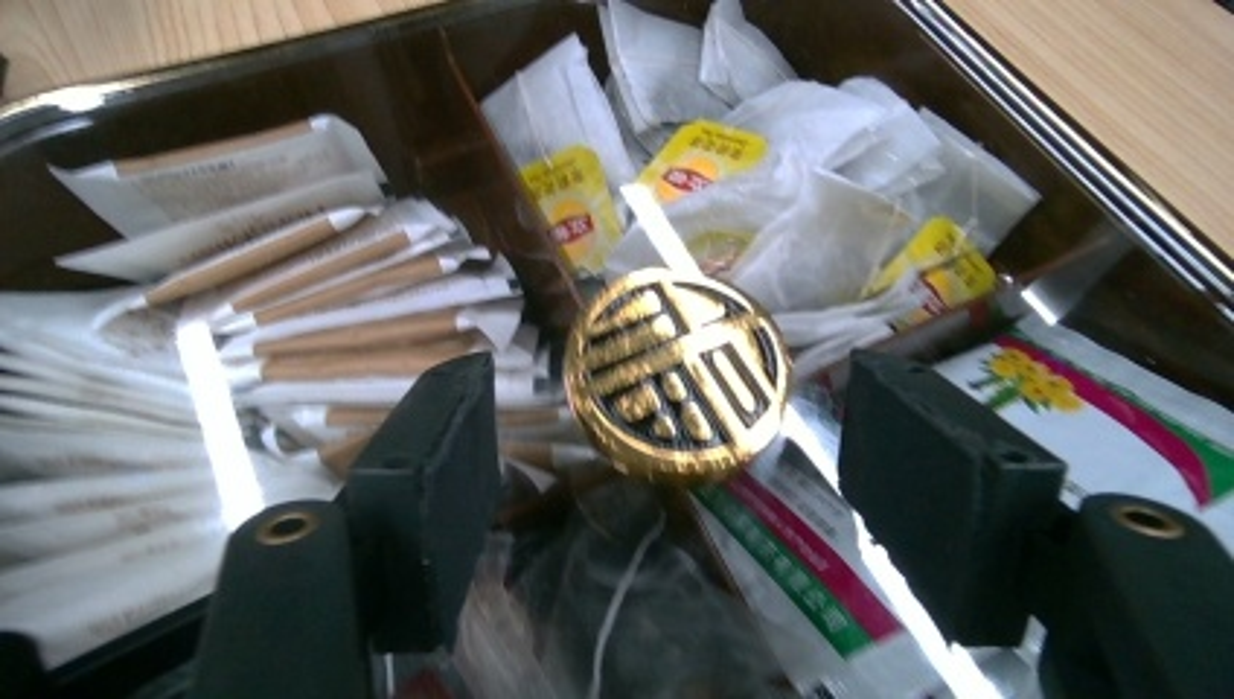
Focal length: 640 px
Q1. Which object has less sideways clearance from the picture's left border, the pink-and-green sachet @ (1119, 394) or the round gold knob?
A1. the round gold knob

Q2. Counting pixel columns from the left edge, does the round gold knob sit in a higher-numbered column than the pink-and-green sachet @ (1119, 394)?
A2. no

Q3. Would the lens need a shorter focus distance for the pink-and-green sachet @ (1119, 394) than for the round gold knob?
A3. no

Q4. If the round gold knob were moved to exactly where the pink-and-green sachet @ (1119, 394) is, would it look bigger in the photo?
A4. no

